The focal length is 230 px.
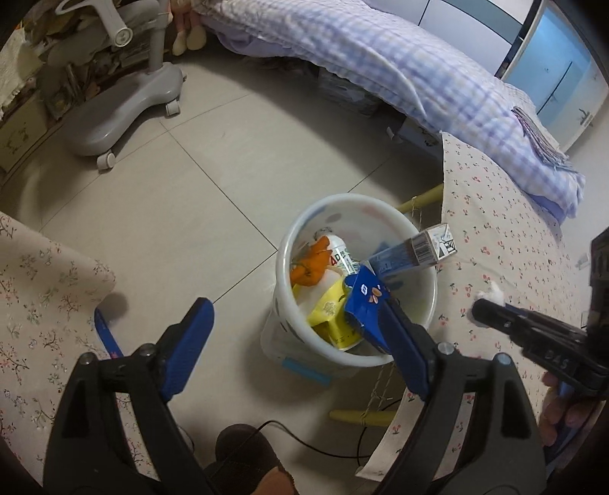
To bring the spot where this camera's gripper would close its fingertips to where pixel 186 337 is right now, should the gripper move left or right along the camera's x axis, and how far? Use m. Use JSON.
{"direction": "left", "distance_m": 0.043}

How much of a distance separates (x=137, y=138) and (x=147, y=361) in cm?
87.6

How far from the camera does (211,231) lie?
1.790ft

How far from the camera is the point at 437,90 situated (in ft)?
1.376

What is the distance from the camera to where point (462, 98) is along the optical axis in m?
0.389

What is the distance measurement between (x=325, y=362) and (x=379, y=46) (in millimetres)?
757

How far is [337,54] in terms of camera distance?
52.4 cm

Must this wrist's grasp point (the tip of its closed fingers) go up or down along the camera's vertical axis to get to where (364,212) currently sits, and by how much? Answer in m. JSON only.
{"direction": "up", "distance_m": 0.069}

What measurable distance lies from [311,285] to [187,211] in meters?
0.447

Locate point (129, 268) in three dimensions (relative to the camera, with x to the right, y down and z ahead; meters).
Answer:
(-0.407, 0.069, 0.468)

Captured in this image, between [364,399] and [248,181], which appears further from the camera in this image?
[248,181]

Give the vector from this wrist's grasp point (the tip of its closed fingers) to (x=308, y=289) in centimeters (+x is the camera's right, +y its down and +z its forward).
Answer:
(1.5, 1.7, 11.4)

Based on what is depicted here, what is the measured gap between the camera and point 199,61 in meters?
0.938

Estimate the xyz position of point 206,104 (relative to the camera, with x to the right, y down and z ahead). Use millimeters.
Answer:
(-345, -526, 758)

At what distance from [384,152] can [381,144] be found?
43 millimetres

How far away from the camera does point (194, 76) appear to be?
0.855 m

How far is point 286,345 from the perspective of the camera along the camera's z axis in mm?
345

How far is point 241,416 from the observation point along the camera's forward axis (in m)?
0.379

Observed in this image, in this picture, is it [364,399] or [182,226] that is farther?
[182,226]

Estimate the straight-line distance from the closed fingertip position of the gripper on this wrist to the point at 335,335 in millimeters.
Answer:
95

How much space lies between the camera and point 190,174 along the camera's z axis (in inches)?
23.88

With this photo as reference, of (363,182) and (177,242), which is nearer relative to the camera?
(177,242)

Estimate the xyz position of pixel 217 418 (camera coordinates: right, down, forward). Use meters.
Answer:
(-0.164, 0.377, 0.368)

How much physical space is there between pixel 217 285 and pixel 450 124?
0.681 m

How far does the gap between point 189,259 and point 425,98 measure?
70.8cm

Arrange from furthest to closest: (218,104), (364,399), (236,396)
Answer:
(218,104), (364,399), (236,396)

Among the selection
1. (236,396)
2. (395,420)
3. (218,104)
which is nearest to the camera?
(395,420)
